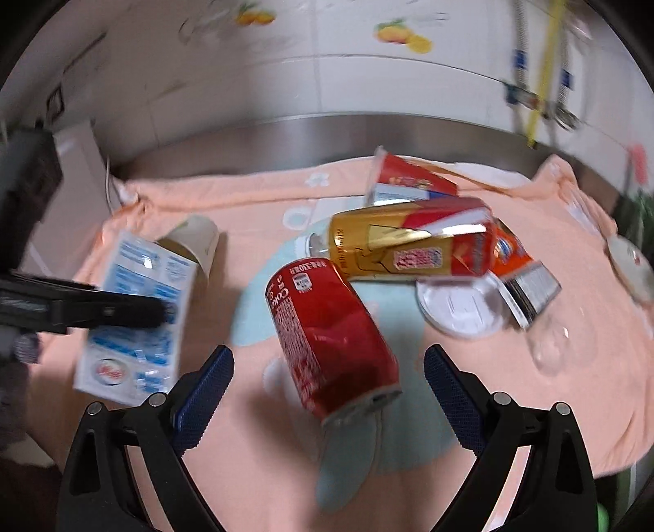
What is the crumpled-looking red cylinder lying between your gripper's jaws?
A drink can

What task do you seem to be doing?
Picking up items from a cloth

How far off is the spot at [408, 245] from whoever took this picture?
0.183 m.

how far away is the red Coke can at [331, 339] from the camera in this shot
0.135 m.

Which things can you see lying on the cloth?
Red can, gold and red container, paper cup, blue and white packet, round white lid, other packaging

